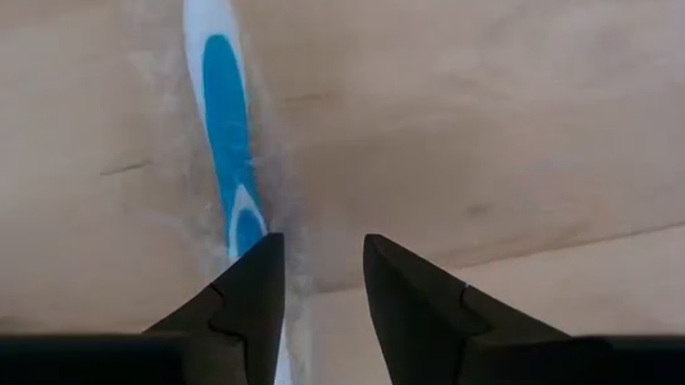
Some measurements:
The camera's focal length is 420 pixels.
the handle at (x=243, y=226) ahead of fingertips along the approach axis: 2cm.
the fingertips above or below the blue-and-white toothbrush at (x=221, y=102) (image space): Below.
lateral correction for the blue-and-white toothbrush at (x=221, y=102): Left 3cm.
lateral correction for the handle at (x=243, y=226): Left.
